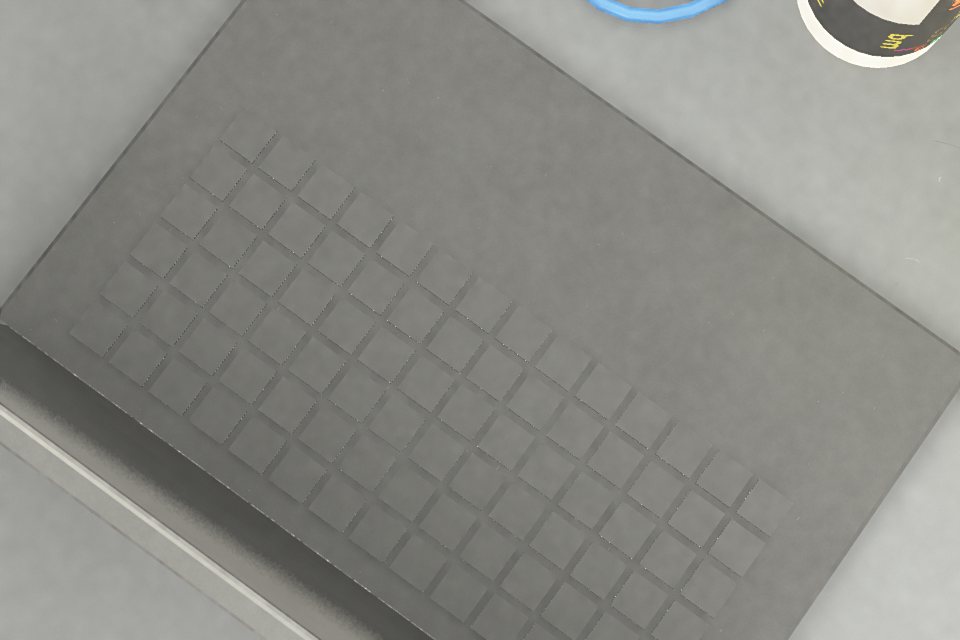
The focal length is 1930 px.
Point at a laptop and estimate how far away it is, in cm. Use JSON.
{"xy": [453, 351], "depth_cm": 74.5}
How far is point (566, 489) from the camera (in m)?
0.739
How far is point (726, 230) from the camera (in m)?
0.758
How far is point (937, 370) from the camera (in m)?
0.752
